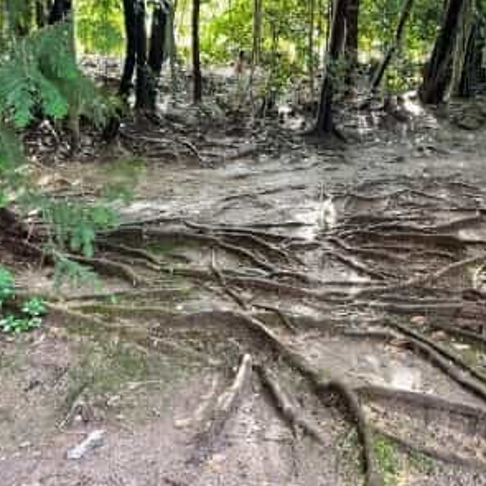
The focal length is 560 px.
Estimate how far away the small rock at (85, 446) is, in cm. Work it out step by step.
Opposite edges: (68, 459), (104, 429)
Actual span ≈ 21.9 cm
Span in pixels = sqrt((104 - 68)^2 + (459 - 429)^2) = 47 px
Distance from the camera = focal length * actual span / span in pixels = 560 * 21.9 / 47 = 260.9 cm
